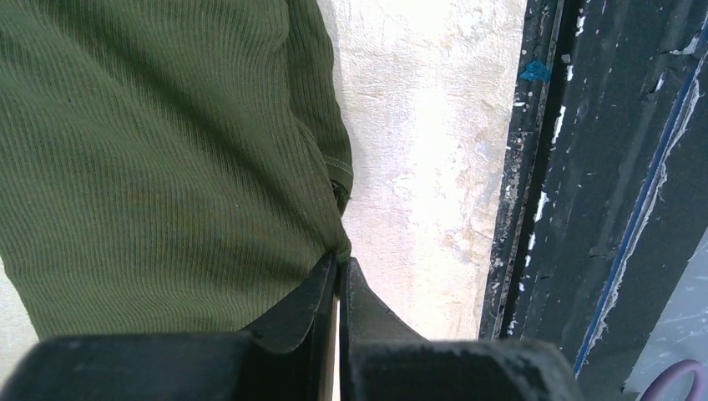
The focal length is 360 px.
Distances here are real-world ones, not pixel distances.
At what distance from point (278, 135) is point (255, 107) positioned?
1.4 cm

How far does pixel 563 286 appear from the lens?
0.227 meters

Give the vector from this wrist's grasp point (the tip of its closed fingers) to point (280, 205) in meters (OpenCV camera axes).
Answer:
(-0.026, -0.023, 0.008)

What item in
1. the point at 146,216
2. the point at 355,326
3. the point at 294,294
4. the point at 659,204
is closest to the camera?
the point at 355,326

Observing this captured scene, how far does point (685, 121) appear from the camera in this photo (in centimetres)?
17.6

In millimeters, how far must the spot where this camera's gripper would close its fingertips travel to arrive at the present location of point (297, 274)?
31

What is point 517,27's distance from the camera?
15.1cm

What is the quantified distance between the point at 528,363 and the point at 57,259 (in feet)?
0.652

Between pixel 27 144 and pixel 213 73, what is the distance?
8.0 cm

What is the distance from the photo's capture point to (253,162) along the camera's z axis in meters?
0.149

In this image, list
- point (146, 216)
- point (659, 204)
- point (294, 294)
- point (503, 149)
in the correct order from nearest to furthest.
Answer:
point (294, 294), point (146, 216), point (503, 149), point (659, 204)

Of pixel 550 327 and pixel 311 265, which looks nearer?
pixel 311 265

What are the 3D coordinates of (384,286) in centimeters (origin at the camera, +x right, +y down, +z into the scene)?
(1.5, 4.9, 20.9)

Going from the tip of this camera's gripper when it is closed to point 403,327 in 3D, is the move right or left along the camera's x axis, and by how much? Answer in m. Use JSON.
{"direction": "right", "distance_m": 0.017}

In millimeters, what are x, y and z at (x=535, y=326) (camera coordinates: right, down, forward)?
(120, 84, 243)

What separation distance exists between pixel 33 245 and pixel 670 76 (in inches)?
11.78

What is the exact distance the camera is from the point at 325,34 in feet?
0.458

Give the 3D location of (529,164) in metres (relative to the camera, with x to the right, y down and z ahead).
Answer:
(0.088, -0.020, 0.185)

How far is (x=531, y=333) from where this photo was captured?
0.246 m

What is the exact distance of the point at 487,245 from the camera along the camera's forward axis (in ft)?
0.678

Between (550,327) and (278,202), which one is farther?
(550,327)

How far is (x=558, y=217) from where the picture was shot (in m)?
0.200

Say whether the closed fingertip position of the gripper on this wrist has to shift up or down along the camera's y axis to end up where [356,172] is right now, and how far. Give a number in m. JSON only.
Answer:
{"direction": "up", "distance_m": 0.039}

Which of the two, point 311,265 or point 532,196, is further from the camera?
point 532,196

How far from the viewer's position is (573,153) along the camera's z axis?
0.181 metres

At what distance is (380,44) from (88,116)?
11.7 centimetres

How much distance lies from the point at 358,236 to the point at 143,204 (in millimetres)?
101
